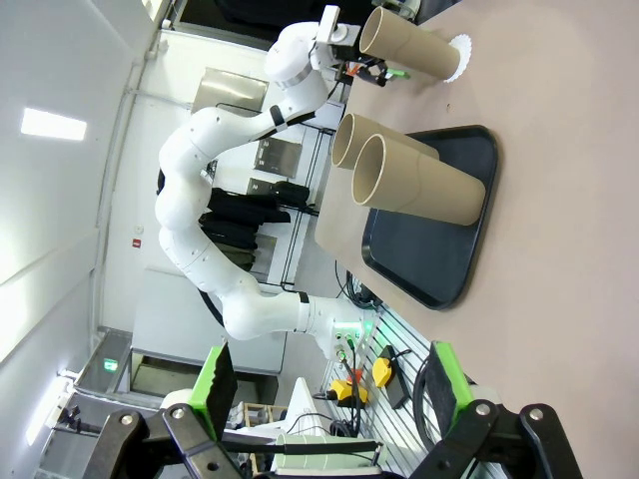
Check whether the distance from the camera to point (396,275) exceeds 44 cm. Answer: Yes
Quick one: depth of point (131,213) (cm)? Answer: 404 cm
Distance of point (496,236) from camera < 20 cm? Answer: No
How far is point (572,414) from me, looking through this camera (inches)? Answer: 10 in
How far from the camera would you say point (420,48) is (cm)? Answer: 50 cm
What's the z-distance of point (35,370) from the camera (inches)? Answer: 103 in
